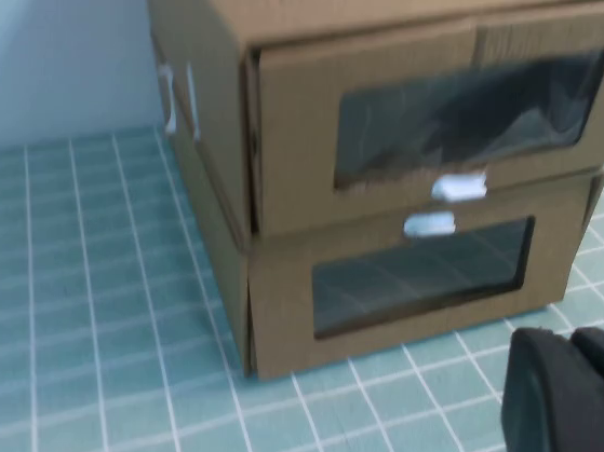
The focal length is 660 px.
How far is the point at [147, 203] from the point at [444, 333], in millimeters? Roughly 324mm.
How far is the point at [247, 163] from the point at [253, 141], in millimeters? Roughly 19mm.
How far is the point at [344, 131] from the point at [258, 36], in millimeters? Roughly 75mm.
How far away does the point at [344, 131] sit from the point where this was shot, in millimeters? Roughly 376mm.
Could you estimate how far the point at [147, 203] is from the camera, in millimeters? Roughly 673mm.
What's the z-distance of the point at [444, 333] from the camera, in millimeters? Roughly 545mm.
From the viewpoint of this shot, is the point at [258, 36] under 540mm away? Yes.
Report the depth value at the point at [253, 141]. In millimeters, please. Roughly 365mm.
